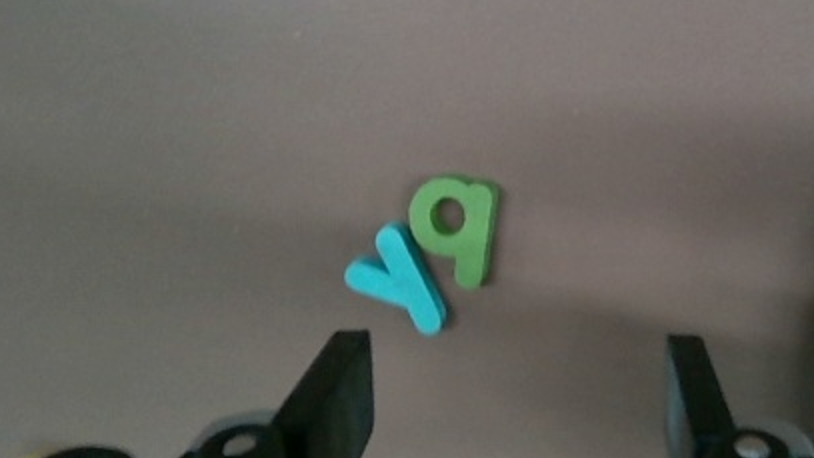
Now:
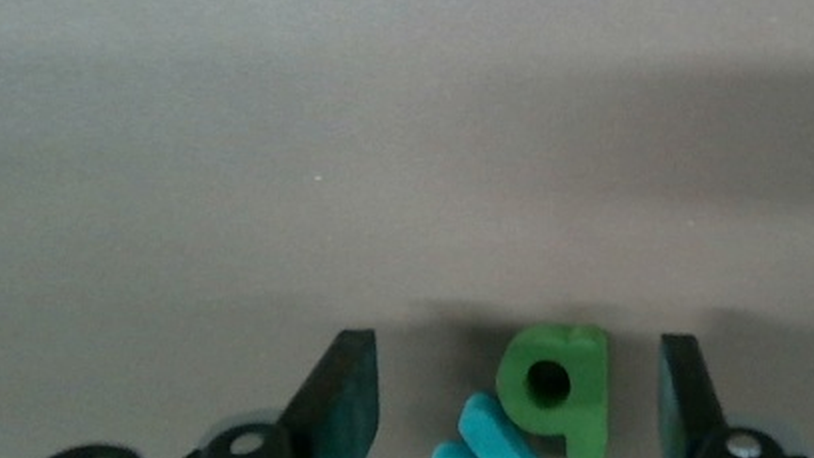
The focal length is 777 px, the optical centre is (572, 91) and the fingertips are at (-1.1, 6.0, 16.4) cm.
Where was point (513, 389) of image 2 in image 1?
[420, 215]
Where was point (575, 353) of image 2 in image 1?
[473, 195]
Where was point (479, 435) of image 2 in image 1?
[389, 249]
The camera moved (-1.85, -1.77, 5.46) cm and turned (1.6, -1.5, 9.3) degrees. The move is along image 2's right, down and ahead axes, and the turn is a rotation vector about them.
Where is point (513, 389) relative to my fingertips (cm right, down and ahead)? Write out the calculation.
In image 1: (420, 215)
Lens distortion: small
Corrected for the turn = (420, 215) rotated by (-1.6, 1.5, -9.3) degrees = (464, 258)
Disparity in y = 258 - 389 = -131 px
Pixels from centre = 258 - 91 = 167 px
Depth = (focal length × move down - pixels from centre × move ahead) / disparity = (777 × (-1.77) - 167 × 5.46) / (-131) = (-1375.29 - 911.82) / (-131) = -2287.11 / (-131) = 17.5 cm
Right of the camera = (x - centre x) × depth / focal length = (513 - 572) × 17.5 / 777 = -1.3 cm
Down from the camera = (y - centre y) × depth / focal length = (389 - 91) × 17.5 / 777 = 6.7 cm
Offset = (right, down, depth) - fingertips = (-1.3, 6.7, 17.5) - (-1.1, 6.0, 16.4) = (-0.2, 0.7, 1.1) cm
Would the fingertips close on that exact spot? maybe
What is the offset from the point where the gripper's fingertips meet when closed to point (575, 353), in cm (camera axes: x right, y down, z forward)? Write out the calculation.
In image 1: (473, 195)
Lens distortion: small
Corrected for the turn = (473, 195) rotated by (-1.6, 1.5, -9.3) degrees = (513, 230)
Disparity in y = 230 - 353 = -123 px
Pixels from centre = 230 - 91 = 139 px
Depth = (focal length × move down - pixels from centre × move ahead) / disparity = (777 × (-1.77) - 139 × 5.46) / (-123) = (-1375.29 - 758.94) / (-123) = -2134.23 / (-123) = 17.4 cm
Right of the camera = (x - centre x) × depth / focal length = (575 - 572) × 17.4 / 777 = 0.1 cm
Down from the camera = (y - centre y) × depth / focal length = (353 - 91) × 17.4 / 777 = 5.9 cm
Offset = (right, down, depth) - fingertips = (0.1, 5.9, 17.4) - (-1.1, 6.0, 16.4) = (1.2, -0.1, 1.0) cm
Would the fingertips close on that exact spot? maybe
